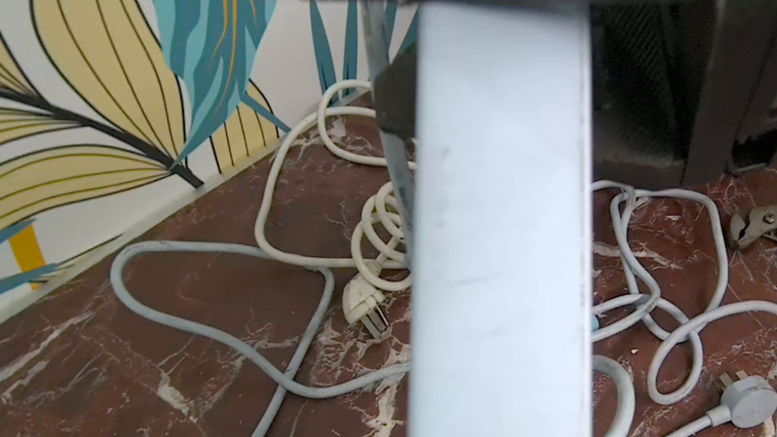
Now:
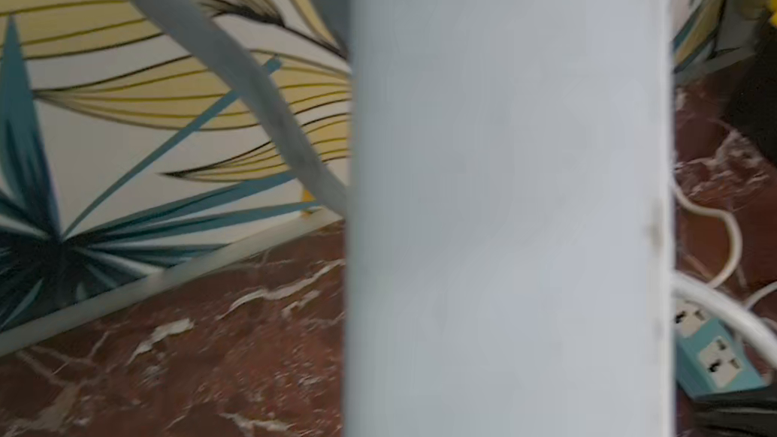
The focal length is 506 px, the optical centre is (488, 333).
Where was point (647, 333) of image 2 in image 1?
moved
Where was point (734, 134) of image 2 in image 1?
hidden
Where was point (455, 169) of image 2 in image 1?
moved
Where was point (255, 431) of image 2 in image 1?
out of view
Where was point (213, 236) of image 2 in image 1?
out of view
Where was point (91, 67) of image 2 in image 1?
out of view
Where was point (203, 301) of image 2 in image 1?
out of view
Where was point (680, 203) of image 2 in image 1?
hidden
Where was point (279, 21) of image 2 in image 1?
out of view
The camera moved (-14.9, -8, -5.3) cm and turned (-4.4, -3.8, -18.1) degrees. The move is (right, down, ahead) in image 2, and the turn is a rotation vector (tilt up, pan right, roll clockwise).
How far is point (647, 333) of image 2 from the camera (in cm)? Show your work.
In image 1: it moved, so can't triangulate
Depth by eye ≈ 4.9 cm
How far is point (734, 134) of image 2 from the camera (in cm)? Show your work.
In image 1: hidden, so can't triangulate
Depth by eye ≈ 63.5 cm
